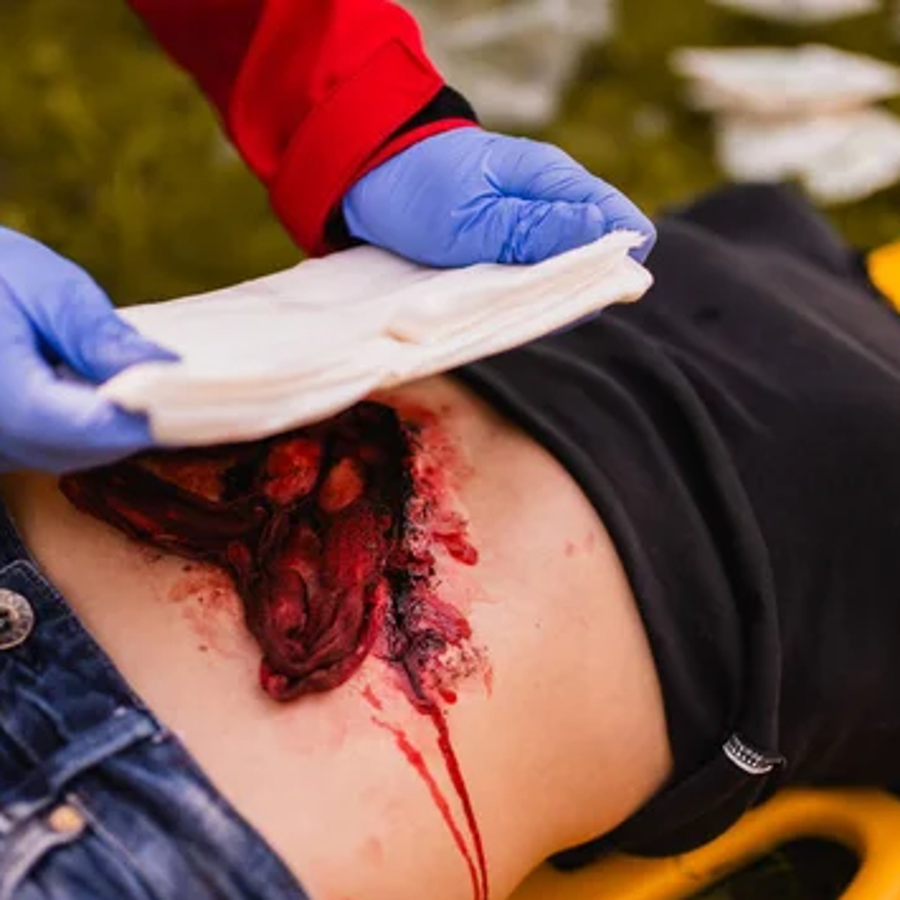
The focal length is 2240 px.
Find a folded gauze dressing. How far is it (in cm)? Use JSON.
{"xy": [351, 333], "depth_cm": 84.1}
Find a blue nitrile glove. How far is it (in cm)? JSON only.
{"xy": [485, 201], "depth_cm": 94.8}
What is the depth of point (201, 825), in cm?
83.5
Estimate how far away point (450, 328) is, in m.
0.856
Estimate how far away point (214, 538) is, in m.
0.909
